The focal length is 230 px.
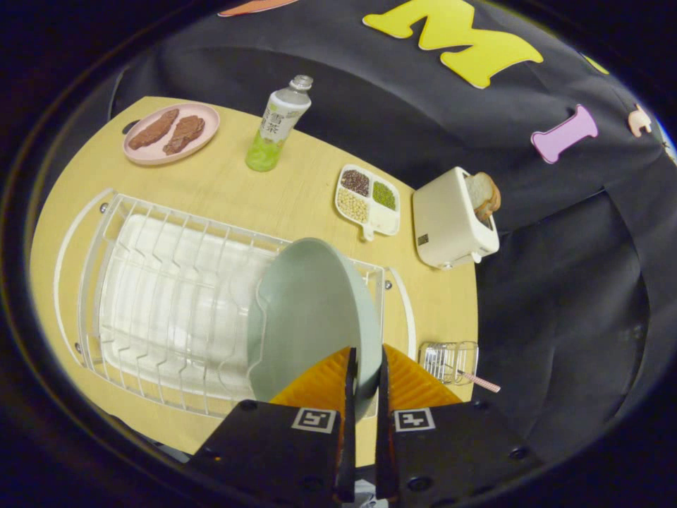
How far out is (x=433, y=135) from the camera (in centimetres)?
52.0

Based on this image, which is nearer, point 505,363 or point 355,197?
point 355,197

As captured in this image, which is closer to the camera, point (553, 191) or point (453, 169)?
point (453, 169)

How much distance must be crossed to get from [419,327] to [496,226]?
71.2cm

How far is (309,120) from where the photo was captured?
53.7cm

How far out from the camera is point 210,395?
21.2 cm

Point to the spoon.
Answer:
(482, 383)

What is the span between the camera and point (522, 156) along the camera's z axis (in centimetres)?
47.7

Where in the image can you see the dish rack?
[156,310]

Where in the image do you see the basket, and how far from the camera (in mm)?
(447, 361), 353 mm

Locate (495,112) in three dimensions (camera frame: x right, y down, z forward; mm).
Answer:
(400, -452, 375)

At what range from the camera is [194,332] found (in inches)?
9.68

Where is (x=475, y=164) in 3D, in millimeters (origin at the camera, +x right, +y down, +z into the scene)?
(427, -337, 577)

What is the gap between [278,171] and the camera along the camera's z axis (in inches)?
16.99

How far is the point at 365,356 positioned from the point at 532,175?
0.859 m

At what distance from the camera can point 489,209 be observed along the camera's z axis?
37.7 cm

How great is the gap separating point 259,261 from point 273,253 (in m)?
0.027

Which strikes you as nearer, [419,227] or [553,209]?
[419,227]

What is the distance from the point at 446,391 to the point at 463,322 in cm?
55.9

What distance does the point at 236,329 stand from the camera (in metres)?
0.277

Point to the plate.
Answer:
(308, 317)
